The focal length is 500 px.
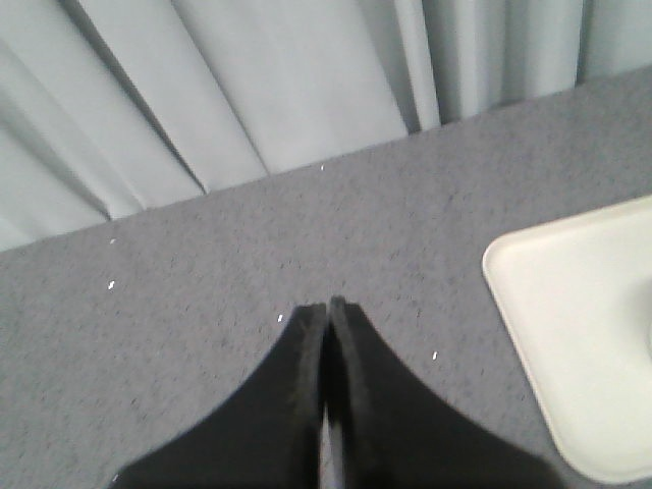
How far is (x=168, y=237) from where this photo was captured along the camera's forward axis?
25.07 inches

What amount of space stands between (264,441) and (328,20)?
0.519 metres

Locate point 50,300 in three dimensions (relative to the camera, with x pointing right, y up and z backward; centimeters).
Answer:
(-33.8, -9.6, -61.6)

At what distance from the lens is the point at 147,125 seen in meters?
0.592

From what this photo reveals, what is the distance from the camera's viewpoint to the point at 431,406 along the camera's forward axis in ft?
0.243

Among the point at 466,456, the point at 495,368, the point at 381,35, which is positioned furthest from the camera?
the point at 381,35

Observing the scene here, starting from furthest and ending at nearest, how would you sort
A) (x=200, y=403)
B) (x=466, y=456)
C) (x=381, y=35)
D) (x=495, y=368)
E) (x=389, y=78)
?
(x=389, y=78), (x=381, y=35), (x=200, y=403), (x=495, y=368), (x=466, y=456)

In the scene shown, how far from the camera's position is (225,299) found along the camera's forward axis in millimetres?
543

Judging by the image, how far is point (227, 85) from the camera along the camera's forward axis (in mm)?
582

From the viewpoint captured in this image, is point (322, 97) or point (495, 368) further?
point (322, 97)

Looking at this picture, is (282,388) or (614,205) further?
(614,205)

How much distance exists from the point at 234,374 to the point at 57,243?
1.214 feet

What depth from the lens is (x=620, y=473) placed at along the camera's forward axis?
1.109ft

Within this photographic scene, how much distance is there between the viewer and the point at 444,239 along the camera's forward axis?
520 millimetres

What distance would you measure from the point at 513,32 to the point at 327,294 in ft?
1.271

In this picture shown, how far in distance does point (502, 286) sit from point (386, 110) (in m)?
0.268

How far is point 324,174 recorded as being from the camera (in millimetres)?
639

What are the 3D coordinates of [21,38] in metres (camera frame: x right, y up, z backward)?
(-0.301, 0.181, -0.496)

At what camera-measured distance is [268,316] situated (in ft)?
1.681

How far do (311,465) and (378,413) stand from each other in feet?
0.047

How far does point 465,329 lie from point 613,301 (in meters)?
0.125

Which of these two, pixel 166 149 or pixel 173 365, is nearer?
pixel 173 365

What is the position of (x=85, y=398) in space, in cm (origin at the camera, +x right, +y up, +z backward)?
(-24.1, -17.7, -50.3)
